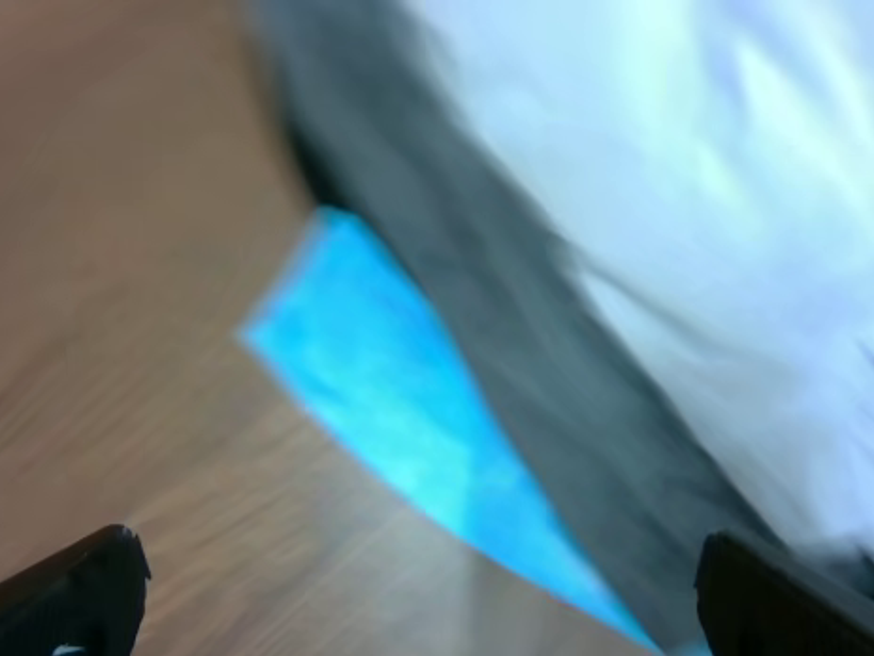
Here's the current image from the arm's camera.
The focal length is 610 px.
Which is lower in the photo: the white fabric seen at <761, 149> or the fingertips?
The fingertips.
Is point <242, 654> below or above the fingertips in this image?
Below.
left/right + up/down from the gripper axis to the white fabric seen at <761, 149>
Right: 12.9 cm / up: 4.0 cm.
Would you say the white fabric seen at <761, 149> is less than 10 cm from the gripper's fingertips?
No.
